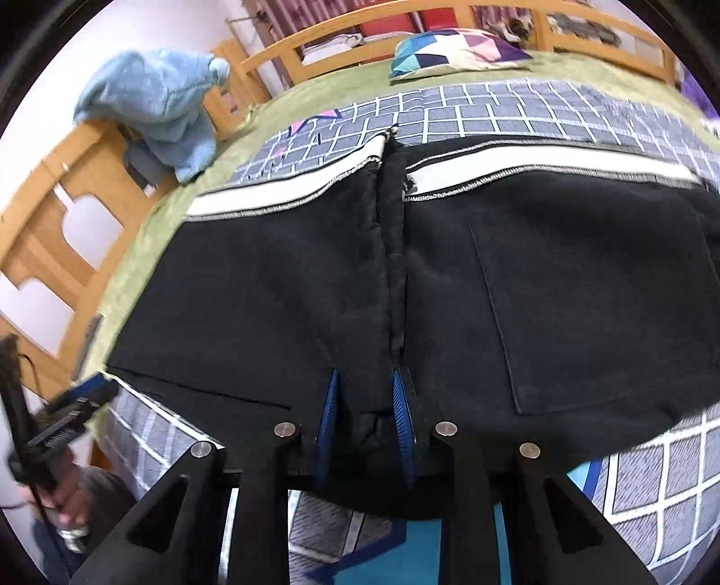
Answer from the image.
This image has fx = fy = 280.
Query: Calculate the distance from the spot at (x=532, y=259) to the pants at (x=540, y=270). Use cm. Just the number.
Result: 0.8
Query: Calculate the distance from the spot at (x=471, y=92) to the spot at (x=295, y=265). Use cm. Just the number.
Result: 43.9
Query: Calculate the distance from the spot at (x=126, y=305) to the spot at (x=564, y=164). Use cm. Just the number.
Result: 59.0
